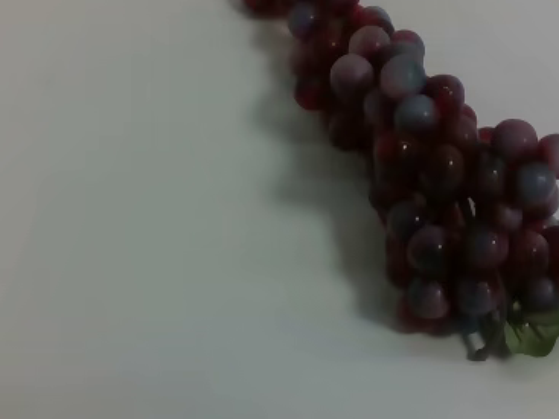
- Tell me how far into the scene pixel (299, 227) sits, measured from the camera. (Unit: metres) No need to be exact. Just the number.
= 0.42
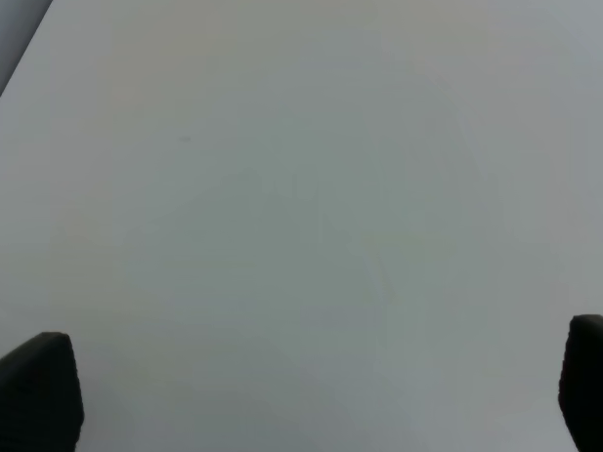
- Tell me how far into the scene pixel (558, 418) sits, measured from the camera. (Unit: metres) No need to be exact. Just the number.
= 0.37
